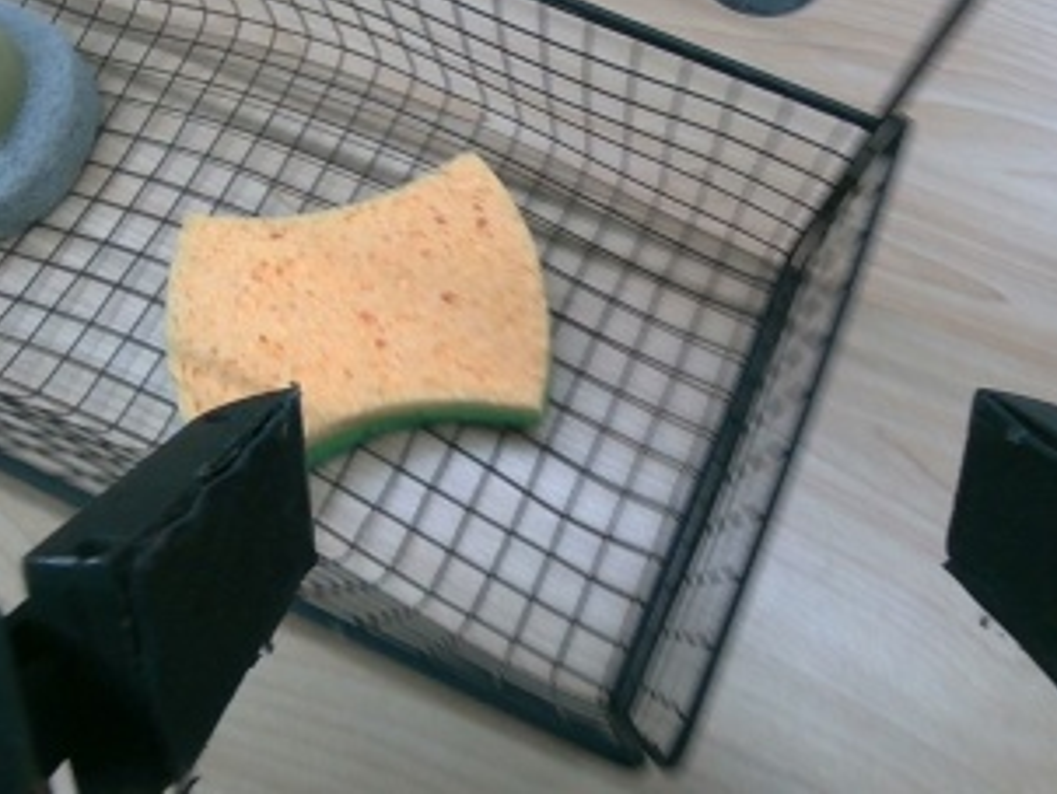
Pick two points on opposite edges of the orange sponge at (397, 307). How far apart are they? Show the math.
Actual size ≈ 10.0 cm
Opposite edges: (170, 349), (545, 280)
Size in the image = √((545 - 170)² + (349 - 280)²) = 381 px
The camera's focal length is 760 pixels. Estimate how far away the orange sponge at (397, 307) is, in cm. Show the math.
Distance from the camera = focal length · actual size / size in the image = 760 · 10.0 / 381 = 19.9 cm
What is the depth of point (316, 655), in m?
0.202
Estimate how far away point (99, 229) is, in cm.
24.0
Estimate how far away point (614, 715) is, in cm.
19.5
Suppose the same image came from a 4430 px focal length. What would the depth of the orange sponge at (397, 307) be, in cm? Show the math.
Distance from the camera = focal length · actual size / size in the image = 4430 · 10.0 / 381 = 116.3 cm
